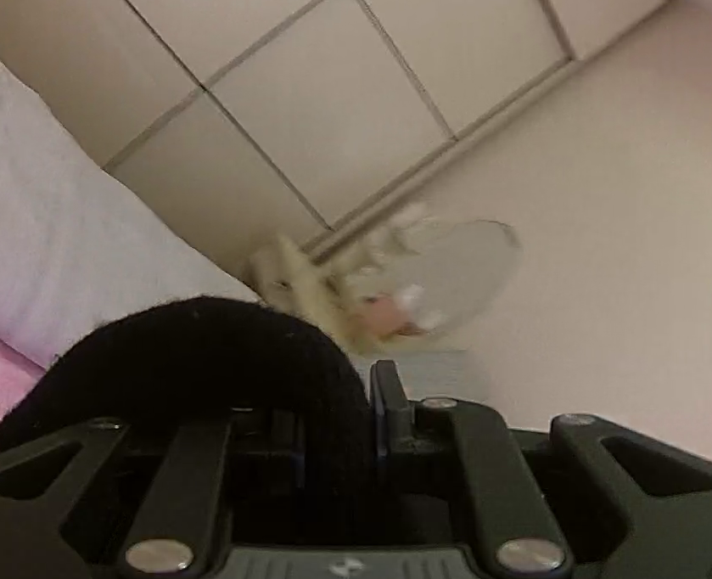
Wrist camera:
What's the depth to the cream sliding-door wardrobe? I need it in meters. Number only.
cream sliding-door wardrobe not found

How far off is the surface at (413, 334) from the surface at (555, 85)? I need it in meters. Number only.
1.15

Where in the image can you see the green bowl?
no green bowl in view

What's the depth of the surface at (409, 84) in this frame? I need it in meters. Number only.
2.20

